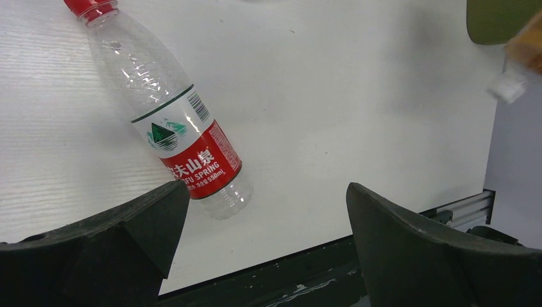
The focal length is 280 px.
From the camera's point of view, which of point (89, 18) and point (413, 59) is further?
point (413, 59)

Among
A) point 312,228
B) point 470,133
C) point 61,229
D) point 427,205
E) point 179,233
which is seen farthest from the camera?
point 470,133

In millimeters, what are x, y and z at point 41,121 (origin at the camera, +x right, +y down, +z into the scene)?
(-198, -29, 232)

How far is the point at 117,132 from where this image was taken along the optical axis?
10.33 inches

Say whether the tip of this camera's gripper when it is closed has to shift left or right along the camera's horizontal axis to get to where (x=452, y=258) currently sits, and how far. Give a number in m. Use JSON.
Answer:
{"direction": "right", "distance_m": 0.043}

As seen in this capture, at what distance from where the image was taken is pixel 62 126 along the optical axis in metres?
0.24

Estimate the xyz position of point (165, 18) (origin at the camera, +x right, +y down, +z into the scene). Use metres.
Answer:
(-0.106, -0.134, 0.267)

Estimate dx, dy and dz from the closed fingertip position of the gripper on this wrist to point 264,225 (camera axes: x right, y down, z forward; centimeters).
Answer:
(-0.8, 7.5, 22.0)

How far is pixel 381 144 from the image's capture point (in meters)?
0.47

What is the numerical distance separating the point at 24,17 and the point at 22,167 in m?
0.12

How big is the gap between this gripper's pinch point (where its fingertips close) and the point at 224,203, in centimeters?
12.8

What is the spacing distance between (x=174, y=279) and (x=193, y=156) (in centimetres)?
16.7

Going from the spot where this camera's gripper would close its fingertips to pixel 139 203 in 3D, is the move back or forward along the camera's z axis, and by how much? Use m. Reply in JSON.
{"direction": "back", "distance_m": 0.043}

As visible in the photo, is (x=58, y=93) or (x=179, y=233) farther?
(x=58, y=93)

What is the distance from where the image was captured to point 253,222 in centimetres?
36.0

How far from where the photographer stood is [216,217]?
0.899 feet

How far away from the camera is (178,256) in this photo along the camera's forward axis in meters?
0.32

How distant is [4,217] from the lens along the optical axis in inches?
9.08

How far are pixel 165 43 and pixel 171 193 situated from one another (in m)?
0.20

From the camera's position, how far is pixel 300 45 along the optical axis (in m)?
0.35

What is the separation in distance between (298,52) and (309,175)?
167 mm

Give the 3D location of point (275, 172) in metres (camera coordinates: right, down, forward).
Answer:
(0.000, 0.020, 0.364)

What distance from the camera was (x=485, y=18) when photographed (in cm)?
51.3

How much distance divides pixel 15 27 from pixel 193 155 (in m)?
0.17

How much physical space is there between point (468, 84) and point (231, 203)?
582mm

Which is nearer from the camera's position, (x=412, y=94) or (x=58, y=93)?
(x=58, y=93)

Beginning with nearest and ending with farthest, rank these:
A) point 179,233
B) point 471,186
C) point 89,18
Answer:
point 179,233
point 89,18
point 471,186
